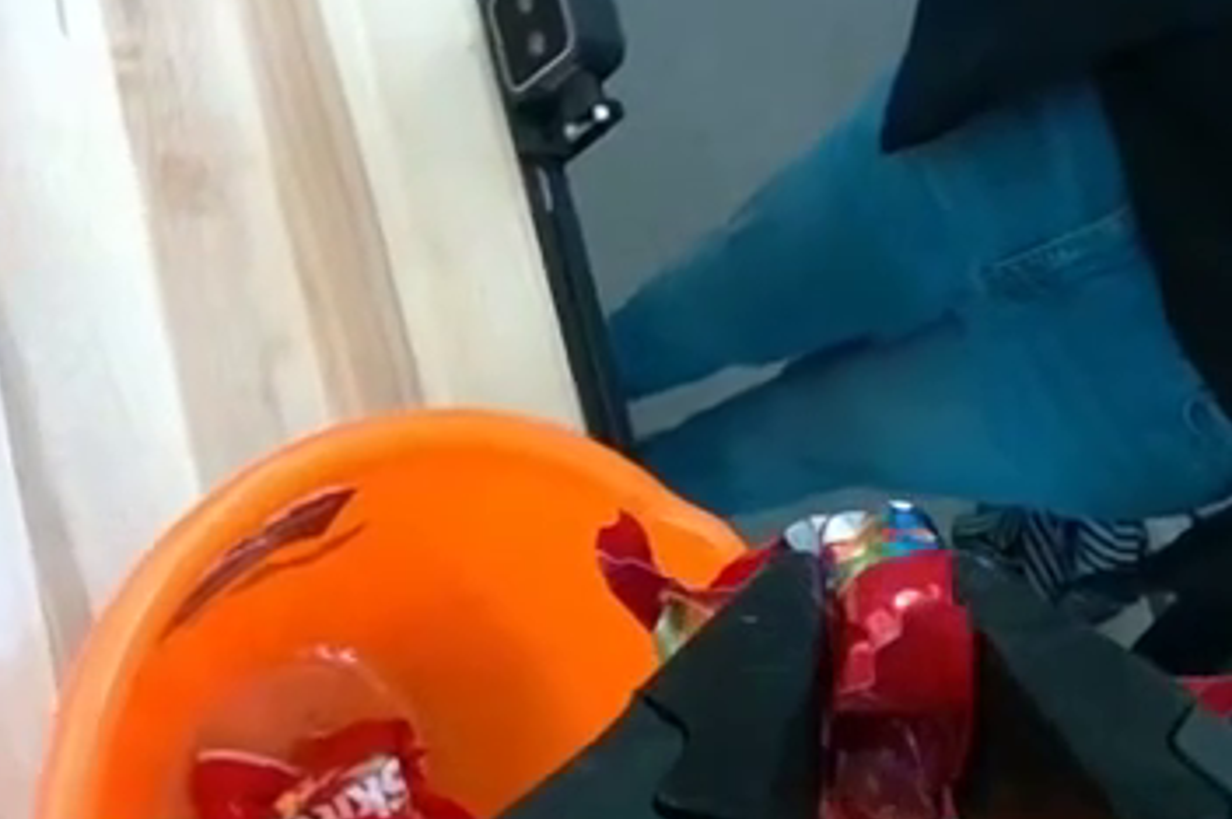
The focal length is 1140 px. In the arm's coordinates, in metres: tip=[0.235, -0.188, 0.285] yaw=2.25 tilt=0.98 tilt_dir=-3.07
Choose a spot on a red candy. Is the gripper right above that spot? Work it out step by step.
Red candy: at (883, 645)
Spot straight below the gripper: (153, 786)
Gap right in the picture ~ -0.014 m (measured parallel to the ground, though from here the point appears right of the landing spot)
Gap up in the picture ~ -0.008 m (measured parallel to the ground, though from here the point appears above the landing spot)
Picture right, in the arm's axes = (cos(yaw), sin(yaw)) = (cos(2.25), sin(2.25)) = (-0.628, 0.778)
Picture up, in the arm's axes = (-sin(yaw), cos(yaw)) = (-0.778, -0.628)
Move = gap right * picture right + gap up * picture up = -0.014 * (-0.628, 0.778) + (-0.008) * (-0.778, -0.628) = (0.015, -0.006) m
New position = tip + move = (0.235, -0.188) + (0.015, -0.006) = (0.250, -0.194) m
Distance to move = sqrt(0.015**2 + (-0.006)**2) = 0.016 m
Lined up (within 0.02 m)? 0.016 < 0.02, so yes
